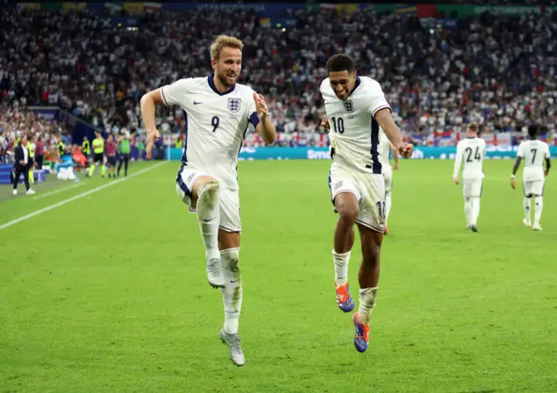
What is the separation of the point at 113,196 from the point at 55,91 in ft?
99.9

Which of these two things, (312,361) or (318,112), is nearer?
(312,361)

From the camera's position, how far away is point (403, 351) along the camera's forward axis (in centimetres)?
731

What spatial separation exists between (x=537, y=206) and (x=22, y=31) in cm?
4954

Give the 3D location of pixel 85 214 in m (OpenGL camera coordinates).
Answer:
(-4.81, -0.46, -20.66)

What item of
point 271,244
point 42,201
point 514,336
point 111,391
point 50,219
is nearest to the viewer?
point 111,391

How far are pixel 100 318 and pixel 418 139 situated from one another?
4784 centimetres

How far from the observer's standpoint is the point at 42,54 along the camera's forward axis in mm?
57625

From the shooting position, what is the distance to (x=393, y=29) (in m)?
65.4

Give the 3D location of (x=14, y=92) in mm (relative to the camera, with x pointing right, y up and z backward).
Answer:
(-16818, 6594, -52719)

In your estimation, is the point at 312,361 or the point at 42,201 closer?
the point at 312,361

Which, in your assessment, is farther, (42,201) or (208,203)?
(42,201)

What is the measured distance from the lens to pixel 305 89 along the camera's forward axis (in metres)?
59.6

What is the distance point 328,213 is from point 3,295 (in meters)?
11.5

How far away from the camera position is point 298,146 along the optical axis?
178 ft

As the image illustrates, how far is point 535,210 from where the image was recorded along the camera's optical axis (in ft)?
57.2

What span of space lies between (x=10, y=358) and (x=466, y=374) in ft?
12.4

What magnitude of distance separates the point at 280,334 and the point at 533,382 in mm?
2602

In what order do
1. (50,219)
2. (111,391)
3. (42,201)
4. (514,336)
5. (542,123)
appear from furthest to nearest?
1. (542,123)
2. (42,201)
3. (50,219)
4. (514,336)
5. (111,391)

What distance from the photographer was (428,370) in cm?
662

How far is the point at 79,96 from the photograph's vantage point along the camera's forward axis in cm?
5534

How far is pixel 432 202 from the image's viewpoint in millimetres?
23594

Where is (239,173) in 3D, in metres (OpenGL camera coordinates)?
(-1.73, 1.01, -36.94)
